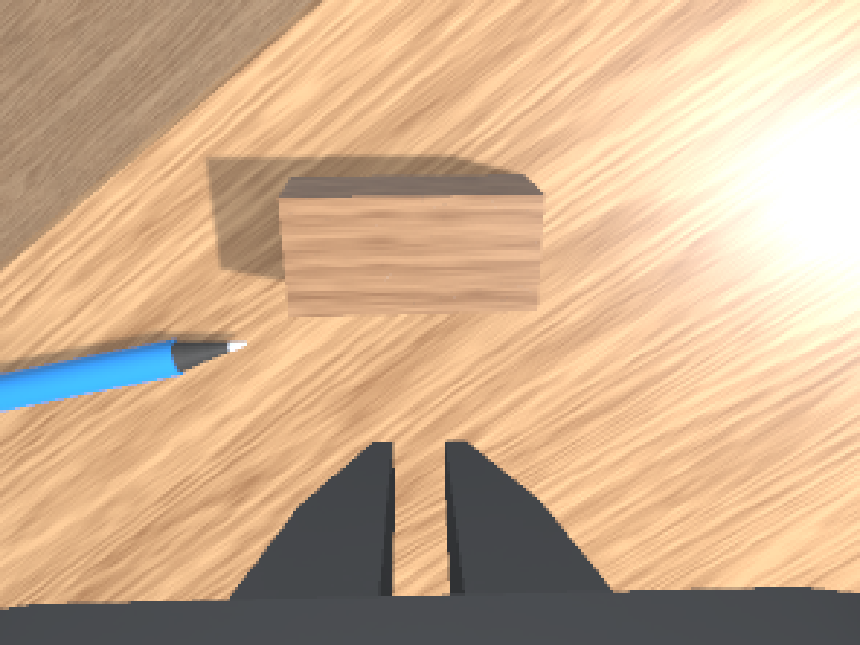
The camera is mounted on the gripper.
**Question:** What is the distance that the fingertips are from the block at [411, 245]? Measure in cm. Answer in JSON.
**Answer:** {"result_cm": 9.4}

**Question:** What is the fingertip distance to the marker at [24, 387]? Measure in cm. Answer in JSON.
**Answer:** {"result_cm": 16.3}

**Question:** Tell the distance of the fingers tips to pixel [74, 213]. Measure in cm. Answer in JSON.
**Answer:** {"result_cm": 15.4}

**Question:** sideways offset pixel [204, 225] vs gripper
Measure in cm. Answer in JSON. Positive means right.
**Answer:** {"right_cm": -6.2}

